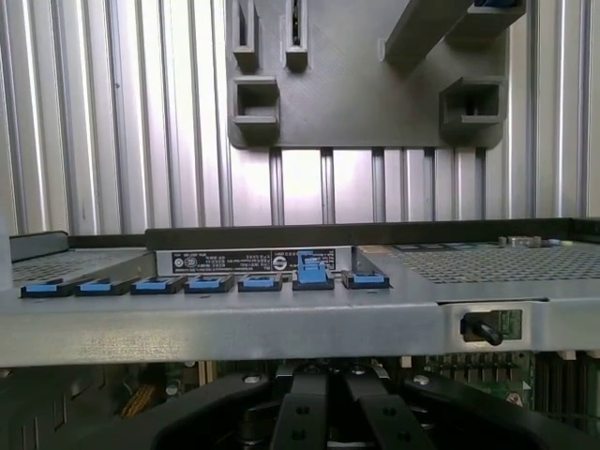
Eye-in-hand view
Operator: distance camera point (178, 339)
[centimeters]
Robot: Maybe 11.5 cm.
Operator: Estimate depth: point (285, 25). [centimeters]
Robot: 26.5 cm or so.
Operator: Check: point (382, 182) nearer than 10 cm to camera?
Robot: no
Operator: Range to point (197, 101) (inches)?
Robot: Close to 10.9 in.
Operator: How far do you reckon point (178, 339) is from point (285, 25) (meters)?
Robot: The distance is about 0.236 m.
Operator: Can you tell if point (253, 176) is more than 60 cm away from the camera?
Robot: no
